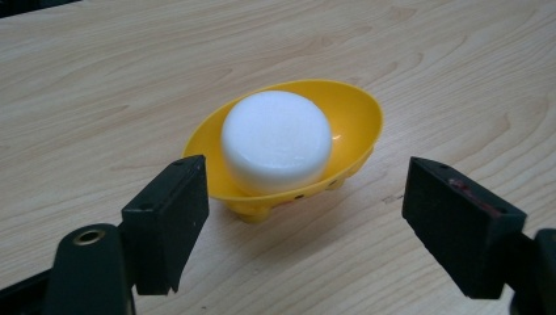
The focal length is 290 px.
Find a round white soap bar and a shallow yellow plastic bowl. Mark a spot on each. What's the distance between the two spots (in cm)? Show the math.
Round white soap bar: at (277, 135), depth ≈ 15.7 cm
Shallow yellow plastic bowl: at (348, 105), depth ≈ 19.4 cm
Gap across the image ≈ 5.4 cm
Depth gap = 19.4 - 15.7 = 3.7 cm
Distance = √(gap across the image² + depth gap²) = √(5.4² + 3.7²) = 6.5 cm
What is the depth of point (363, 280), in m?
0.182
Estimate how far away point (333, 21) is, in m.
0.315
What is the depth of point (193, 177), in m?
0.085
